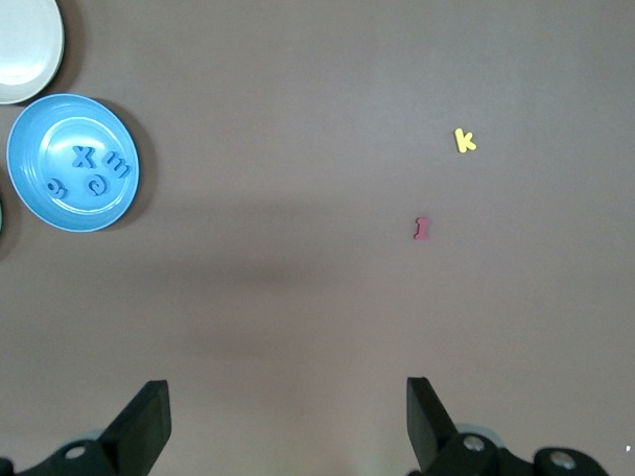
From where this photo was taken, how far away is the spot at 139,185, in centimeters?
60.1cm.
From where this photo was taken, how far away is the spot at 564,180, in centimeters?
56.0cm.
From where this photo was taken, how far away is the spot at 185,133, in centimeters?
58.1cm.
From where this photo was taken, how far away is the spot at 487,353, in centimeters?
61.9cm.
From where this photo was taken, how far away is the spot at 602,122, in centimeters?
54.1cm.
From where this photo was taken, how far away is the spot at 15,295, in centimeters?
65.4cm.
